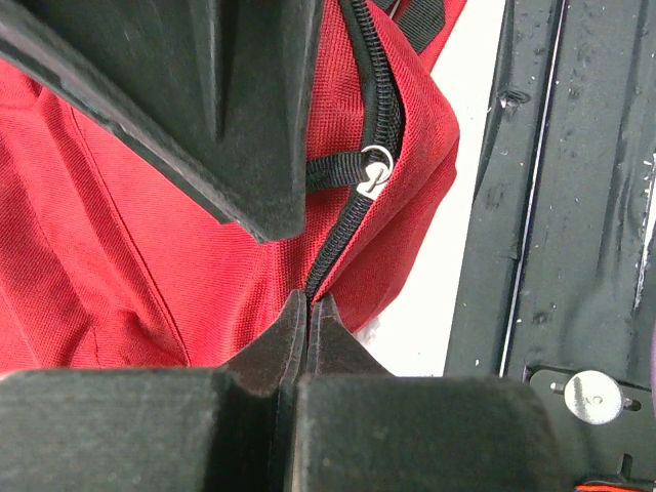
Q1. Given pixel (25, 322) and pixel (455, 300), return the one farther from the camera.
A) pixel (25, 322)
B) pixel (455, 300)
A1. B

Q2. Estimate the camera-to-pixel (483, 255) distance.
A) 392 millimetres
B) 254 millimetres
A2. B

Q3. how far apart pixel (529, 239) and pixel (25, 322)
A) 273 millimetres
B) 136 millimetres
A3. A

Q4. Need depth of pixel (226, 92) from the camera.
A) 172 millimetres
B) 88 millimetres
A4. B

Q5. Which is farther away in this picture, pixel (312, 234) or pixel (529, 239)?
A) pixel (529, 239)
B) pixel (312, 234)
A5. A

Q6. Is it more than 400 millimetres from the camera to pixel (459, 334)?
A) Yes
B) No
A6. B

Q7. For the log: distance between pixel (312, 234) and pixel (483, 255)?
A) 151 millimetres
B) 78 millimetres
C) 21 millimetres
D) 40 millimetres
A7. A

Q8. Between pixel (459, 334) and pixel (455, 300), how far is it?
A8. 22 millimetres

